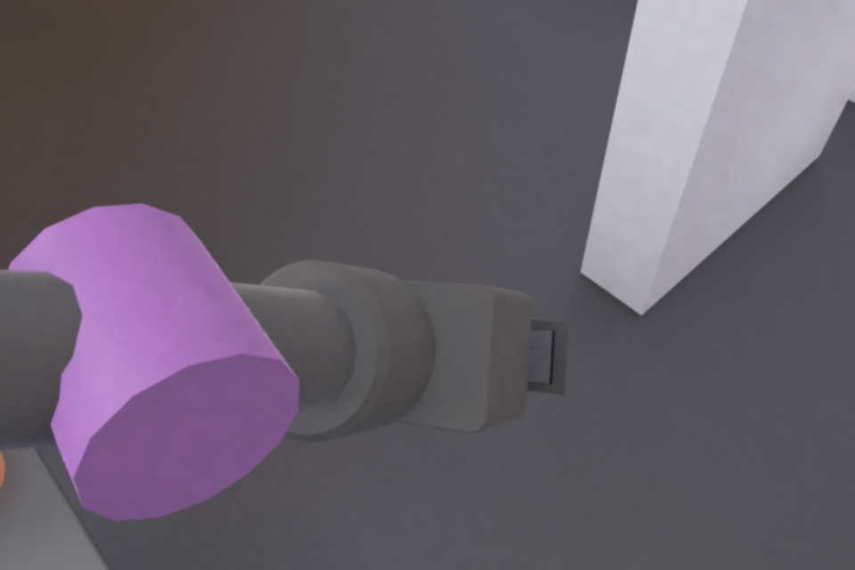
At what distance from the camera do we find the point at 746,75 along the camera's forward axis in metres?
1.173

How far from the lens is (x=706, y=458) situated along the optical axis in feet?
4.454

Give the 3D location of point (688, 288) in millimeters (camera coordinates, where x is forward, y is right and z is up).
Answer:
(1618, 586, -7)

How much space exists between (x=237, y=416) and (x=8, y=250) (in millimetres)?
1852

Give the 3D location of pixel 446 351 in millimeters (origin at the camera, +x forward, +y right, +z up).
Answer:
(275, 7, -25)

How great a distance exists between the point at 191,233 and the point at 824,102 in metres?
1.747

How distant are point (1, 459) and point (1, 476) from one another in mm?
19

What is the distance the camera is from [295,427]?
0.812 feet

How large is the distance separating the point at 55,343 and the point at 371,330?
103mm

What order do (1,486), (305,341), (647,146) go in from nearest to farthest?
(305,341), (1,486), (647,146)

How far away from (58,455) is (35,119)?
3.699 feet

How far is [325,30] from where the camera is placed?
232.9 cm

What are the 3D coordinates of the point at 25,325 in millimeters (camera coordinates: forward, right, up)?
(154, -86, -9)

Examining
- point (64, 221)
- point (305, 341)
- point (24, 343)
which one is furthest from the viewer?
point (305, 341)

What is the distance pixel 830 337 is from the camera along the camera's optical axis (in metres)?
1.522

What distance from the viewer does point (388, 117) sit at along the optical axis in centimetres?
203.6

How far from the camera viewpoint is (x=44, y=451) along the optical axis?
4.604 feet

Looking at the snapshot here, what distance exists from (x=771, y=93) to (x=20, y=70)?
211.9 cm

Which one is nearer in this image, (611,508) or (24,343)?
(24,343)

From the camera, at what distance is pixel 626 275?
1.533 m

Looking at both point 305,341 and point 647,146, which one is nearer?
point 305,341

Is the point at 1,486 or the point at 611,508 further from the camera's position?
the point at 611,508

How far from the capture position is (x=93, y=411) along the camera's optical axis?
149 millimetres
